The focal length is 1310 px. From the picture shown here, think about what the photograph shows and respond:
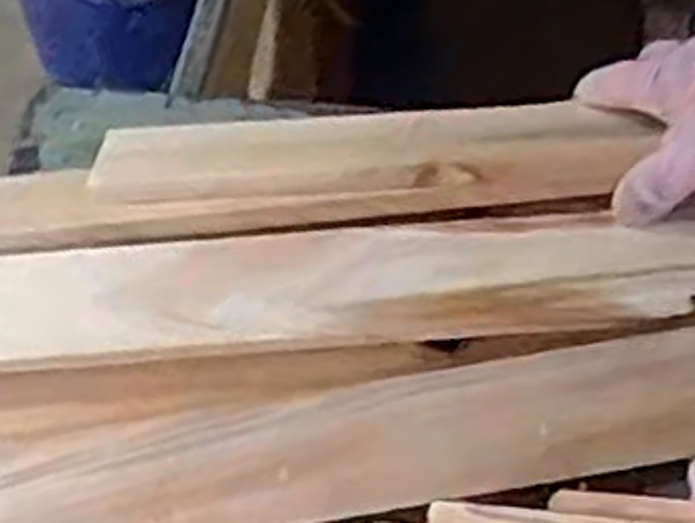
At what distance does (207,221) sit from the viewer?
73.5 centimetres

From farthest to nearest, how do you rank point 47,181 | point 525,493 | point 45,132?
point 45,132, point 47,181, point 525,493

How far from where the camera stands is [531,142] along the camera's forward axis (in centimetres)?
73.9

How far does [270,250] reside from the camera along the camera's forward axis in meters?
0.723

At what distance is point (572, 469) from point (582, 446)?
0.013 metres

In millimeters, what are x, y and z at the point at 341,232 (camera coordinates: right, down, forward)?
(-3, -16, 720)

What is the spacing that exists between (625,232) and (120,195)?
0.281m

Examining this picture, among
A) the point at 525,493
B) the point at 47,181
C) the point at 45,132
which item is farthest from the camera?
the point at 45,132

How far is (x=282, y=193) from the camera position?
0.737 m

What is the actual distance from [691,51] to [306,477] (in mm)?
302

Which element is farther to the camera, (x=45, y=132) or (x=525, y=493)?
(x=45, y=132)

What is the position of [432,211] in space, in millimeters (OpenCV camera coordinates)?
(47, -28, 728)

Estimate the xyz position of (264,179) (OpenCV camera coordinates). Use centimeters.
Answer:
(-4.7, -4.6, 74.0)

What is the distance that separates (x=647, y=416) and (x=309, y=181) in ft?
0.740

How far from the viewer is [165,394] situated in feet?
2.285

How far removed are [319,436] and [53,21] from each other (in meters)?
0.965

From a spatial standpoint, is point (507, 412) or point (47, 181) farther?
point (47, 181)

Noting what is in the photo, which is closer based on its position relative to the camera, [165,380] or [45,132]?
[165,380]

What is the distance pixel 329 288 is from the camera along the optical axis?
0.706m

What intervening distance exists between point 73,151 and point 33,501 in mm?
254

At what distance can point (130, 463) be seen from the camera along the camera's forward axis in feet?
2.261

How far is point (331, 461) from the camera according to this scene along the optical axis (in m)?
0.691

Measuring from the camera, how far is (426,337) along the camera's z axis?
0.700 meters
